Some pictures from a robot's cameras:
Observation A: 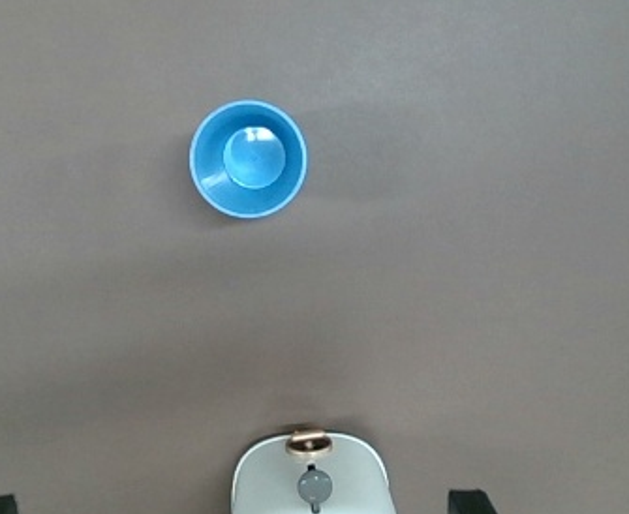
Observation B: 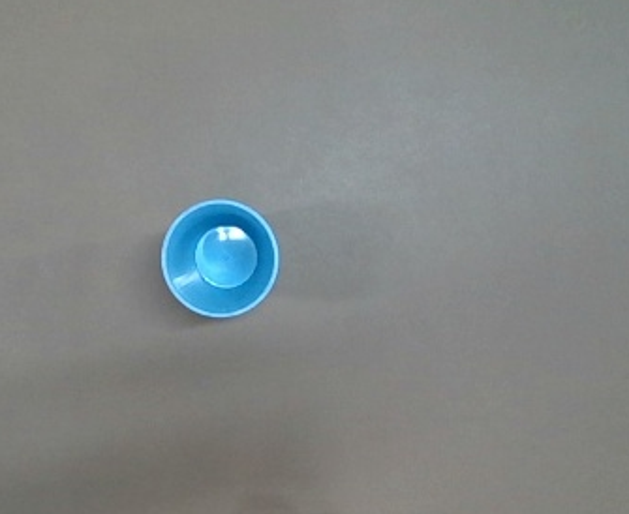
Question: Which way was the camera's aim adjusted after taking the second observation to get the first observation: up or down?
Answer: down

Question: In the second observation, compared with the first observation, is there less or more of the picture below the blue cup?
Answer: less

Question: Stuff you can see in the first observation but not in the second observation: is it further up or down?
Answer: down

